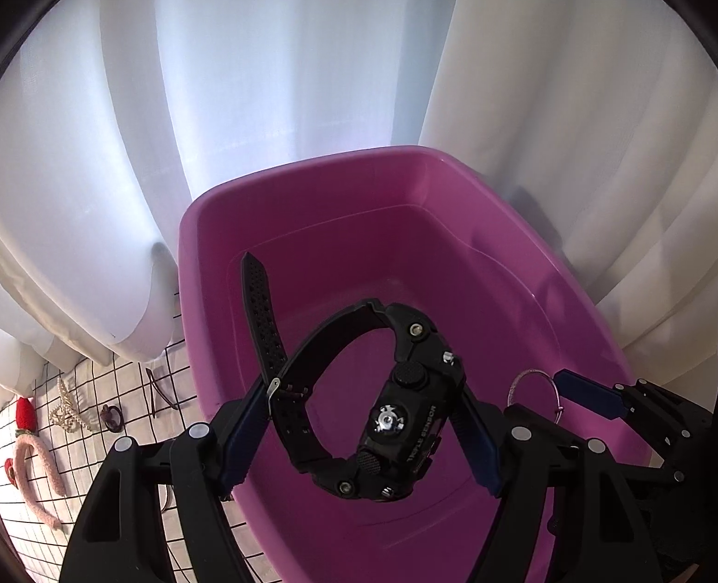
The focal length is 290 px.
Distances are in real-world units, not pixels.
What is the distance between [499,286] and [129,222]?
38.9 centimetres

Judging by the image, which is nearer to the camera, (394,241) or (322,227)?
(322,227)

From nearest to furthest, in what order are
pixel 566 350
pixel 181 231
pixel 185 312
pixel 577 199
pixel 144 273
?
pixel 185 312 < pixel 181 231 < pixel 566 350 < pixel 577 199 < pixel 144 273

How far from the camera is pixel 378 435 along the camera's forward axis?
64 millimetres

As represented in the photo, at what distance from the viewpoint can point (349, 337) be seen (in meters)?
0.10

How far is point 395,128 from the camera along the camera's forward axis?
261mm

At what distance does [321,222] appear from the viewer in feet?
0.87

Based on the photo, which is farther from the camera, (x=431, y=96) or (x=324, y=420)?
(x=324, y=420)

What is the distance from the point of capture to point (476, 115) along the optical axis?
0.21 metres

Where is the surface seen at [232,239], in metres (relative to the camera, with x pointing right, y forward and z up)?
(-0.107, 0.221, 0.045)

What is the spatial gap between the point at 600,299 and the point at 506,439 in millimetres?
205

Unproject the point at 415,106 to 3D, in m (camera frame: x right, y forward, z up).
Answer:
(0.058, 0.246, 0.193)

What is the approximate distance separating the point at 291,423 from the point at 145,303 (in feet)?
0.89

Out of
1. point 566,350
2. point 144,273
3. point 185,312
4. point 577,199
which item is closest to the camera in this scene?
point 185,312

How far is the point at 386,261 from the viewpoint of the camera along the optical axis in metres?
0.36

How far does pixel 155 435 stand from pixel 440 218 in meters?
0.41

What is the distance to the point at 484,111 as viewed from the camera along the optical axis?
20.1 cm

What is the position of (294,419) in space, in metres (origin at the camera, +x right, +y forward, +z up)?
(-0.024, 0.094, -0.046)

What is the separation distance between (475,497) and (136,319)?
42.7 centimetres

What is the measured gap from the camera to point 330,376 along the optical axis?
1.007 ft

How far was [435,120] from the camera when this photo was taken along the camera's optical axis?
0.24 metres

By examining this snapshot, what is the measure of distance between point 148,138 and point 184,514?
0.711ft

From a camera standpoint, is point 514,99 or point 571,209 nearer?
point 514,99
